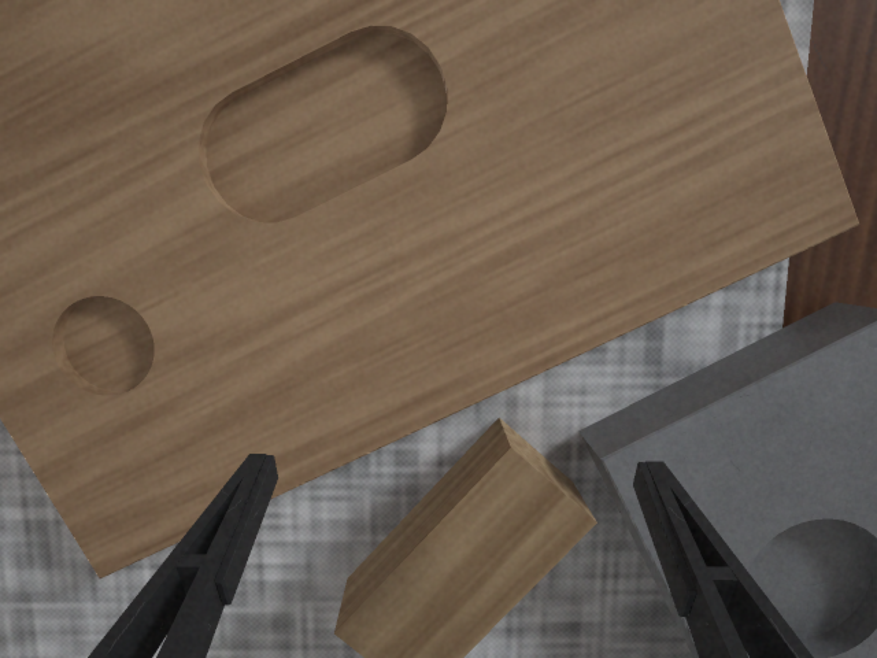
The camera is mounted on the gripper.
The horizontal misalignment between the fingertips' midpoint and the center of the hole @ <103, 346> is 8.9 cm.
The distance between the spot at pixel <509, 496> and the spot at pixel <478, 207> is 7.1 cm.
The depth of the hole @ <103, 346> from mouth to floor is 0.5 cm.
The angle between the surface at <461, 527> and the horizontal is 0 deg.
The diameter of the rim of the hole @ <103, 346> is 2.6 cm.
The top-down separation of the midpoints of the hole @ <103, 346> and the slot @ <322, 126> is 7.8 cm.
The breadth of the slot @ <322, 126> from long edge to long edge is 3.2 cm.
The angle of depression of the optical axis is 81 deg.
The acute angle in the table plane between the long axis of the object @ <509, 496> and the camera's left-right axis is 48 deg.
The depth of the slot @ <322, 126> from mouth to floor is 0.5 cm.
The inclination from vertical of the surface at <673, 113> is 90 deg.
